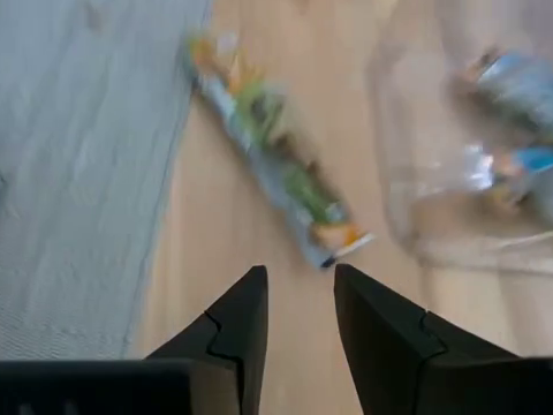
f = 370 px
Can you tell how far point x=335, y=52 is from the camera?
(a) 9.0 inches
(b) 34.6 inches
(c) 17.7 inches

a

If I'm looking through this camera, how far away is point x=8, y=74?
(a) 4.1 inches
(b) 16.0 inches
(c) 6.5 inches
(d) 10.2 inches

c

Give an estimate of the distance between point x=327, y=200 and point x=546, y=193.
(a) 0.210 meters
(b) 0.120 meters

b

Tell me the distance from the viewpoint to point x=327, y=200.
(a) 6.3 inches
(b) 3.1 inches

a

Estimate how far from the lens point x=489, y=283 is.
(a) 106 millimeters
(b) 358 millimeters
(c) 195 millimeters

c

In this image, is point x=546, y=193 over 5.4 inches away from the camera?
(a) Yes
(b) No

a

